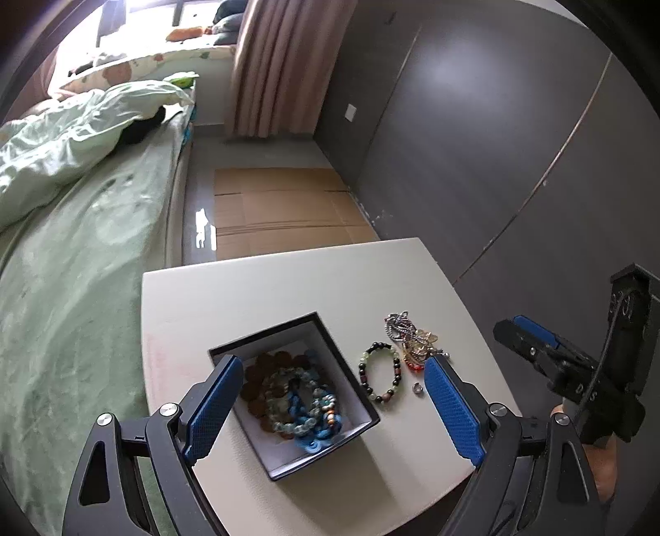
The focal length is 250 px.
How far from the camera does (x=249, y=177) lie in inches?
43.96

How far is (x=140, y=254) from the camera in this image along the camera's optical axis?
0.273 meters

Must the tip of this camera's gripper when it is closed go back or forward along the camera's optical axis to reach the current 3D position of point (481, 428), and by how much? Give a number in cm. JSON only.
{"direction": "back", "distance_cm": 7.0}

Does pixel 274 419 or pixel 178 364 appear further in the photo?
pixel 178 364

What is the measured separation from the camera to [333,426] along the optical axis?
17.8 centimetres

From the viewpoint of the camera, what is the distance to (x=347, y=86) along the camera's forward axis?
1.058 meters

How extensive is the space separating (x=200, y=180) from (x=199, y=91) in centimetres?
63.4

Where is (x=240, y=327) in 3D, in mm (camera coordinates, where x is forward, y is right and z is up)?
(253, -96, -42)

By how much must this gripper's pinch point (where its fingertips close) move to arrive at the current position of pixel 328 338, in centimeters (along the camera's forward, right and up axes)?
(8.5, -0.3, -0.9)

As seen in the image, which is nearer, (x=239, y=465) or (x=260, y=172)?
(x=239, y=465)

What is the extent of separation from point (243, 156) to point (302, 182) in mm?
401

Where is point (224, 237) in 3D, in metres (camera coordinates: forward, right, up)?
(0.871, -0.396, 0.183)

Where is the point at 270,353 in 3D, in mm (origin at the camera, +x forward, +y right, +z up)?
(230, -58, -63)

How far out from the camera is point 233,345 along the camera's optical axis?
0.191 metres

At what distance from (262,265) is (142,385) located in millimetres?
200

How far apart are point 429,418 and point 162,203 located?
541 millimetres

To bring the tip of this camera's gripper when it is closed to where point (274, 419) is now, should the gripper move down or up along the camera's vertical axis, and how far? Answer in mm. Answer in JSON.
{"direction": "down", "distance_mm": 75}

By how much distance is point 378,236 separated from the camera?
1085 millimetres

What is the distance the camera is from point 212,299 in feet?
0.855

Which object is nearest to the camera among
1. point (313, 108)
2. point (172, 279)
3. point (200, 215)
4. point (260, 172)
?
point (172, 279)

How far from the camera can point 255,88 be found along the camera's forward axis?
1024mm

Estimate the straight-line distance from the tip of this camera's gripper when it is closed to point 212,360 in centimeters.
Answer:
10.6

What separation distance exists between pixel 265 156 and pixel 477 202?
1138 mm

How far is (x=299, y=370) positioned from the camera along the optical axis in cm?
21.4

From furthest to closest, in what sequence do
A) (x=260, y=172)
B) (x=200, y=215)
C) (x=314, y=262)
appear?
(x=260, y=172), (x=200, y=215), (x=314, y=262)

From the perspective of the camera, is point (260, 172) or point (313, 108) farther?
point (313, 108)

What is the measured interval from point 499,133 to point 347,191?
84.8cm
